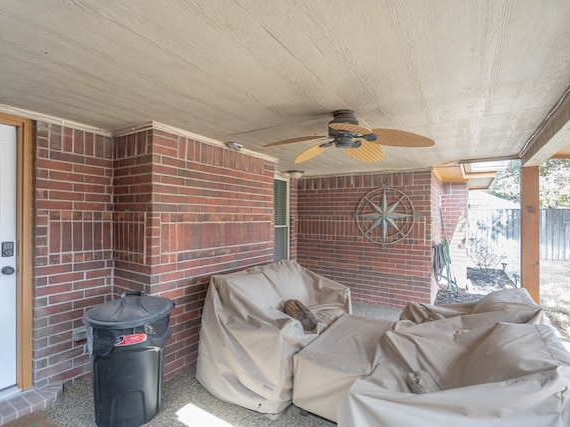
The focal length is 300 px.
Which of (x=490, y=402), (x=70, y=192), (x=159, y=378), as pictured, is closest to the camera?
(x=490, y=402)

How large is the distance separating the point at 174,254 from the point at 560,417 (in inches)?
98.4

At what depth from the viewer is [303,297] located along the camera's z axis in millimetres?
3121

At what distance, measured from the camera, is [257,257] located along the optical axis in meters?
3.58

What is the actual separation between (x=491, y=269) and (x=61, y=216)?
8.26 meters

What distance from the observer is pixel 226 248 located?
3.15 m

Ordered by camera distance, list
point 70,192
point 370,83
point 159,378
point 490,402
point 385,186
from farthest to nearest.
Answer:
point 385,186, point 70,192, point 159,378, point 370,83, point 490,402

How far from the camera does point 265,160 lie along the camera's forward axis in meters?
3.77

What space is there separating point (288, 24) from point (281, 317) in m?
1.96

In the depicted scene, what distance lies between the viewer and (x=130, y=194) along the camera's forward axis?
262cm

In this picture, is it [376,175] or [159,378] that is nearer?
[159,378]

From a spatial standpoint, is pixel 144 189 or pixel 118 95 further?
pixel 144 189

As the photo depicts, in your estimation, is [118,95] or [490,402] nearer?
[490,402]

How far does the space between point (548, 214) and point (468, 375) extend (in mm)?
7132

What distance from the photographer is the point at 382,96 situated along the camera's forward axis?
6.17 ft

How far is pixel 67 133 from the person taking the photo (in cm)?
244

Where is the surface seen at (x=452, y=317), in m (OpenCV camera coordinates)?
(1.16, 0.72, 2.10)

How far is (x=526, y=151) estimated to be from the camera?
316 centimetres

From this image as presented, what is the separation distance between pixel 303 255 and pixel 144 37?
15.4 ft

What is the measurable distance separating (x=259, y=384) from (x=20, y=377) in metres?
1.80

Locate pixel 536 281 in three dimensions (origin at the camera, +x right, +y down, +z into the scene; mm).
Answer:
(2712, 735, 3266)

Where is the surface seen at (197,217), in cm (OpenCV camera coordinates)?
(-82, 4, 285)

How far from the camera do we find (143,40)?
130 centimetres
